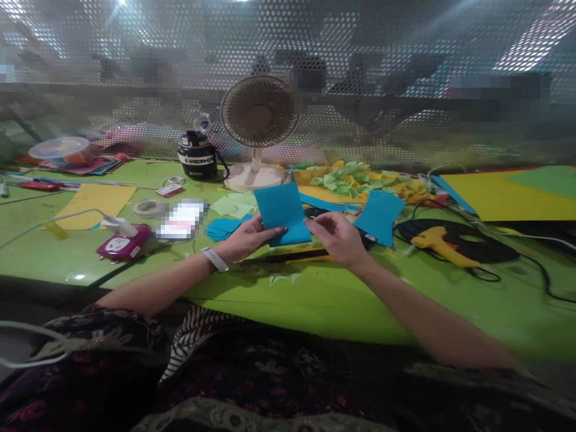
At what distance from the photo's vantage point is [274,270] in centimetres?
35.7

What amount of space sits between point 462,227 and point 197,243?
2.114 feet

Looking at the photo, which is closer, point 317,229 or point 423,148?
point 317,229

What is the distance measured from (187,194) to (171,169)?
0.203 m

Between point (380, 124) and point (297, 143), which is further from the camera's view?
point (380, 124)

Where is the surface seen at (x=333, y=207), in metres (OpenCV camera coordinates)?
(0.120, -0.031, 0.548)

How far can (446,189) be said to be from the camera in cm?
68.3

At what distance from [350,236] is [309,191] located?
32.7 cm

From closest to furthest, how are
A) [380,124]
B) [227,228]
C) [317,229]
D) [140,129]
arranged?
[317,229]
[227,228]
[140,129]
[380,124]

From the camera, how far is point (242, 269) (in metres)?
0.343

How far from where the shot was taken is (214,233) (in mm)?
405

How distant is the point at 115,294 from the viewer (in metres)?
0.210

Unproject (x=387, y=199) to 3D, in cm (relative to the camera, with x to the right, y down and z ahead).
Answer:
(25.3, -5.7, 56.1)

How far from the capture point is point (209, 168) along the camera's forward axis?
53.1 cm

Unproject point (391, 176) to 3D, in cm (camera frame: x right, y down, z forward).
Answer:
(29.8, -15.5, 63.4)

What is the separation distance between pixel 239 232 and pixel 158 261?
19.0 centimetres

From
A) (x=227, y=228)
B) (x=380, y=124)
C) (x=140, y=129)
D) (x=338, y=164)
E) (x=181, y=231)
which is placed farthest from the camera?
(x=380, y=124)

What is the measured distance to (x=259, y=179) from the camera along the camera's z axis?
0.580 meters

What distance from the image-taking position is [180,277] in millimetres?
252

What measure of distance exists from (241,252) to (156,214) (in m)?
0.290

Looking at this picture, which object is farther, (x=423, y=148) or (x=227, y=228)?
(x=423, y=148)

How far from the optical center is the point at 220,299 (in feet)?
0.948

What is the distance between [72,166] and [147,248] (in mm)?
543
